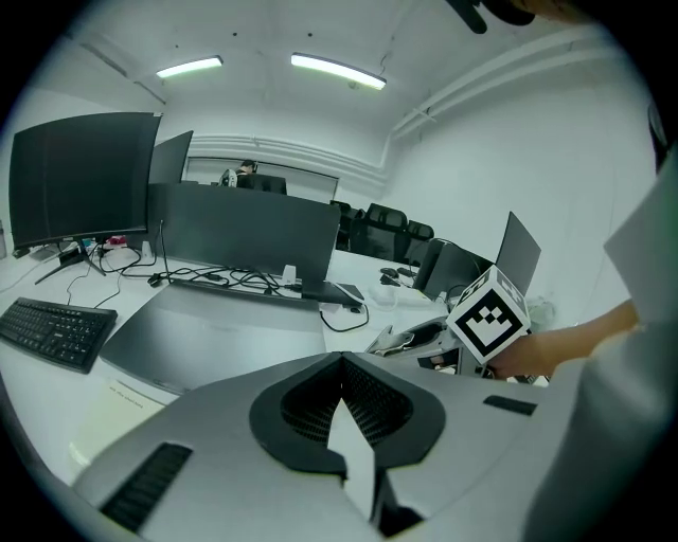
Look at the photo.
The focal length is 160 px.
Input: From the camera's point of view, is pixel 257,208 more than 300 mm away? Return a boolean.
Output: true
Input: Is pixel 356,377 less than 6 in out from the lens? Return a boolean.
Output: true
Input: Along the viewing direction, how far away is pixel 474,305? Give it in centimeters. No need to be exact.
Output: 13
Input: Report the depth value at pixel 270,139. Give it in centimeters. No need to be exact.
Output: 210
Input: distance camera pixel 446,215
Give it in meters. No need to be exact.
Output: 1.62
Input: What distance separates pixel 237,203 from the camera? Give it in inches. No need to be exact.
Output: 15
